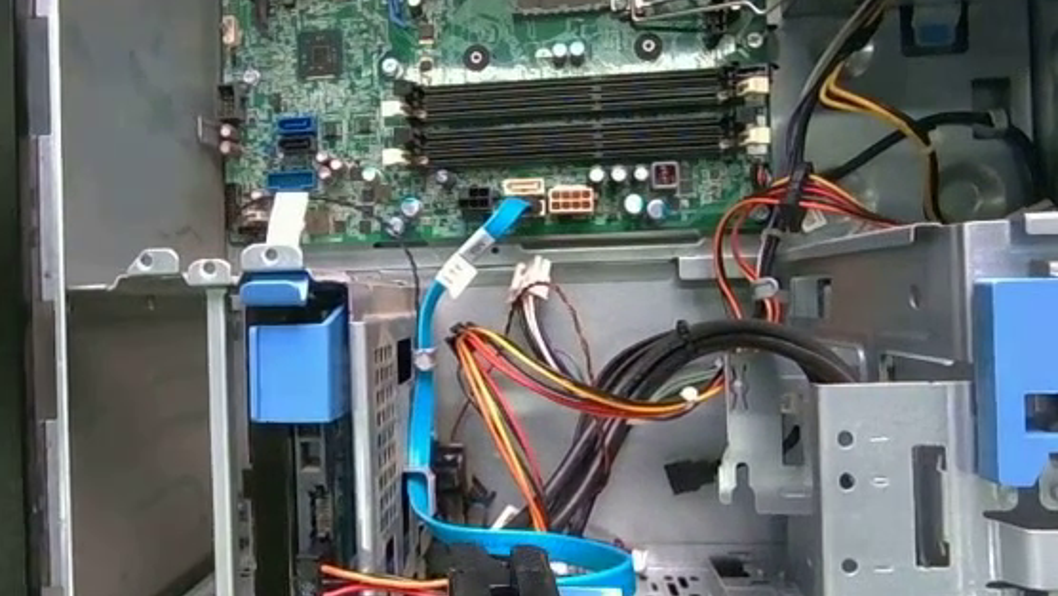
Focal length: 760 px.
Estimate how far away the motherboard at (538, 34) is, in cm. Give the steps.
Real size ≈ 24.5 cm
Opposite edges: (223, 34), (769, 34)
Apparent size = 769 - 223 = 546 px
Distance from the camera = focal length * real size / apparent size = 760 * 24.5 / 546 = 34.1 cm
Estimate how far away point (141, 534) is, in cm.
27.3
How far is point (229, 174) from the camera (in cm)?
35.5
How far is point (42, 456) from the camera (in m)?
0.20
